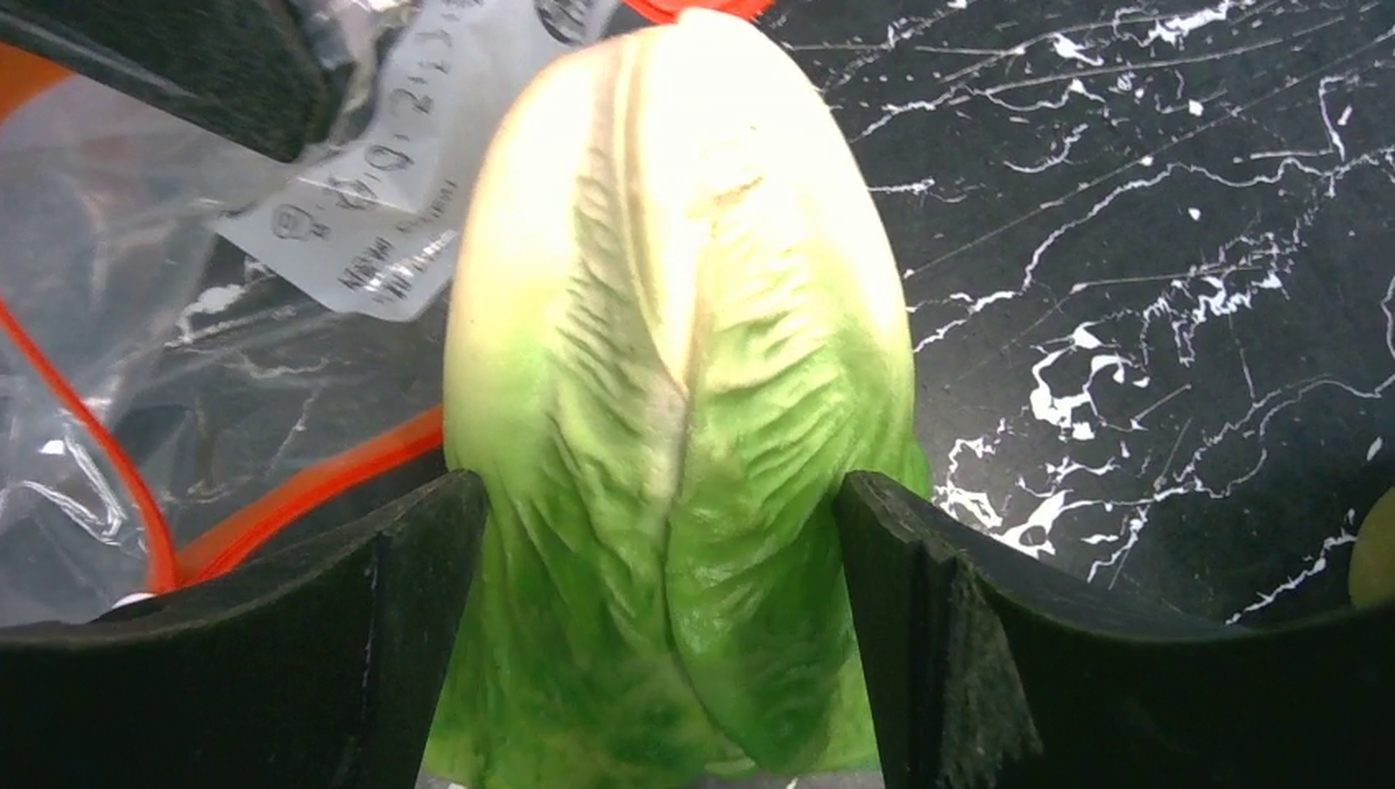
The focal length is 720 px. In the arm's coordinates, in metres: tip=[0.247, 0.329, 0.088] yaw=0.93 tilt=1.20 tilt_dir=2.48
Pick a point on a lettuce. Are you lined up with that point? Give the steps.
Lettuce: at (675, 329)
Where the gripper would land, going straight down: (658, 483)
Offset right in the picture ~ 0.002 m
Offset up in the picture ~ 0.023 m
Picture right, in the arm's axes = (cos(yaw), sin(yaw)) = (cos(0.93), sin(0.93)) = (0.598, 0.802)
Picture up, in the arm's axes = (-sin(yaw), cos(yaw)) = (-0.802, 0.598)
Move = offset right * picture right + offset up * picture up = 0.002 * (0.598, 0.802) + 0.023 * (-0.802, 0.598) = (-0.017, 0.015) m
New position = tip + move = (0.247, 0.329) + (-0.017, 0.015) = (0.230, 0.344) m
Distance to move = sqrt((-0.017)**2 + 0.015**2) = 0.023 m
Lined up (within 0.02 m)? 0.023 >= 0.02, so no
